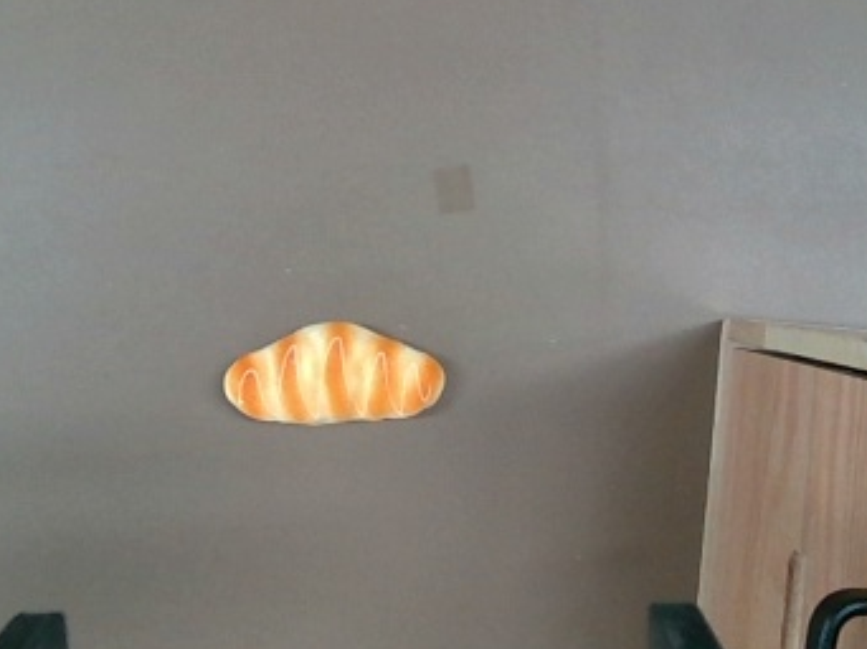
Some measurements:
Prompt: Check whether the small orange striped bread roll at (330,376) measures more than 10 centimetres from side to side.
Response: No.

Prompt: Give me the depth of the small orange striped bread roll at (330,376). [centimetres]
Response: 60.0 centimetres.

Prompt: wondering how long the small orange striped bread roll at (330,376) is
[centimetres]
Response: 13.5 centimetres.

